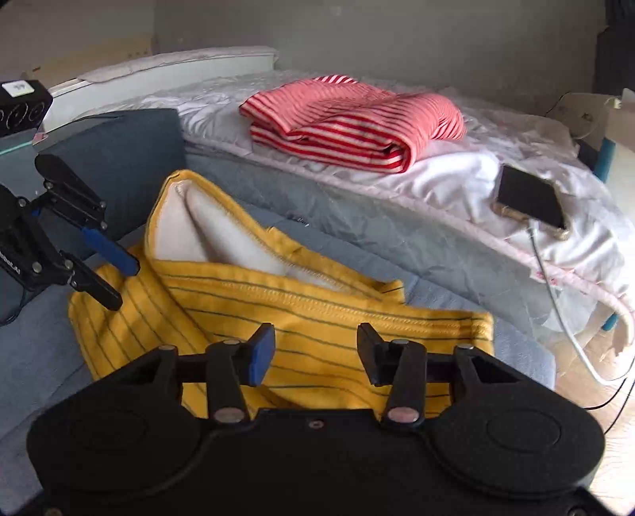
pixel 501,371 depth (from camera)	0.066 m.
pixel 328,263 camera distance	0.291 m.
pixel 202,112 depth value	0.430 m.
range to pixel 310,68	2.045 m.
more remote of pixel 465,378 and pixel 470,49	Pixel 470,49.
